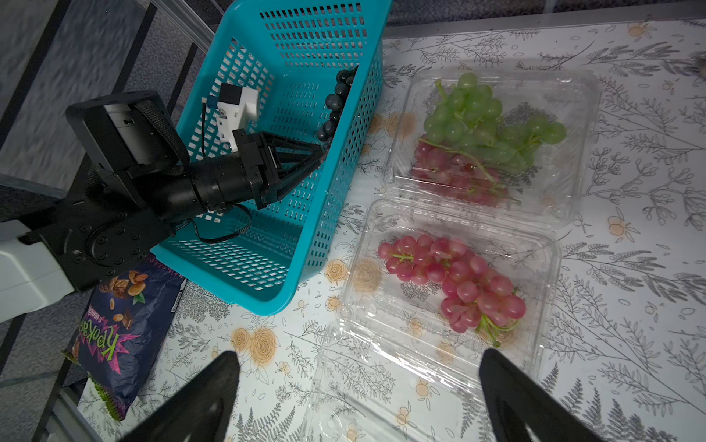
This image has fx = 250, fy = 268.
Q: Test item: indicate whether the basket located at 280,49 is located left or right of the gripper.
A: That's left.
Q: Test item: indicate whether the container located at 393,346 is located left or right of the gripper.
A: That's right.
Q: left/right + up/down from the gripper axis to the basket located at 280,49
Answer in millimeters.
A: The in-plane displacement from the gripper axis to the basket located at 280,49 amounts to 125 mm to the left and 142 mm up.
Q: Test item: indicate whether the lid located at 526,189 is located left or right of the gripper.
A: That's right.
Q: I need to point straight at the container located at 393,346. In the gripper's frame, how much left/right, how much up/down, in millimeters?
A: It's 41 mm to the right and 154 mm down.
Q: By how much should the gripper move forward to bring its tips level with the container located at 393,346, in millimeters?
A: Estimated 131 mm.
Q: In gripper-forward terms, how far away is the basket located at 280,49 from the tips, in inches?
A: Close to 16.1 in.
